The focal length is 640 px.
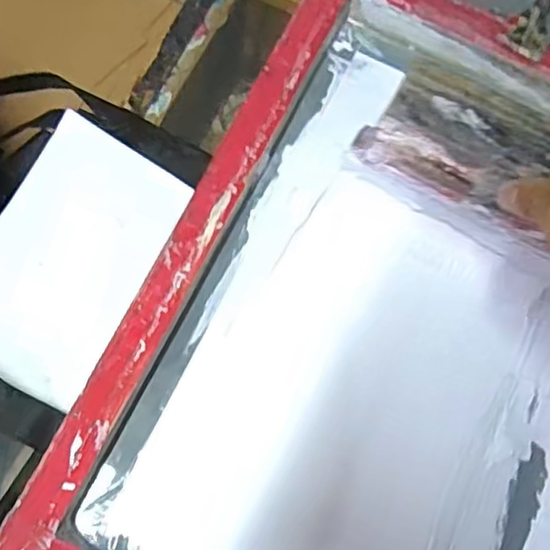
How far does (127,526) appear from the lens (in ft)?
1.259

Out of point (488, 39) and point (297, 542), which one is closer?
point (297, 542)

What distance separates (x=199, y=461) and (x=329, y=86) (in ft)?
1.004

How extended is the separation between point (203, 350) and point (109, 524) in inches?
5.21

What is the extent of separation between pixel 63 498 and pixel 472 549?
264 millimetres

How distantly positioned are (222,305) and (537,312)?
0.223 metres

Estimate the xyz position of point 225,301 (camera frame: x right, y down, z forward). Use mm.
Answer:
(-37, 19, 452)

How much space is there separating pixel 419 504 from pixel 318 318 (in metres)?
0.141

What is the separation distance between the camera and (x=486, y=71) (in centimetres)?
54.1

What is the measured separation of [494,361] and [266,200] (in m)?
0.196

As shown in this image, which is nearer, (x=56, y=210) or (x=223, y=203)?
(x=223, y=203)

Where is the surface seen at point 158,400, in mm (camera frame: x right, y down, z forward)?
(-80, 85, 418)

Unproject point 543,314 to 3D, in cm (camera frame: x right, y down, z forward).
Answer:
(18.5, 3.1, 48.8)

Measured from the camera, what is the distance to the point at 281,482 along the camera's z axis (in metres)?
0.412

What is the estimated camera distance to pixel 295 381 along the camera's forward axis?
440 mm

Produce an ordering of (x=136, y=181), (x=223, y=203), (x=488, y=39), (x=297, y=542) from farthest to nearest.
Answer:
1. (x=136, y=181)
2. (x=488, y=39)
3. (x=223, y=203)
4. (x=297, y=542)

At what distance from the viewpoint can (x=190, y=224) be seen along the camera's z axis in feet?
1.422

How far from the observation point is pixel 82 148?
68.2 centimetres

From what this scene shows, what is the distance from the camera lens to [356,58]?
1.789ft

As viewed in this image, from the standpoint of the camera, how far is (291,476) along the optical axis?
41.4cm

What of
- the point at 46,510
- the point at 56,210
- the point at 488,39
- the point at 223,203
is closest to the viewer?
the point at 46,510

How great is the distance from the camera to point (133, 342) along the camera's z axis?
39.9cm
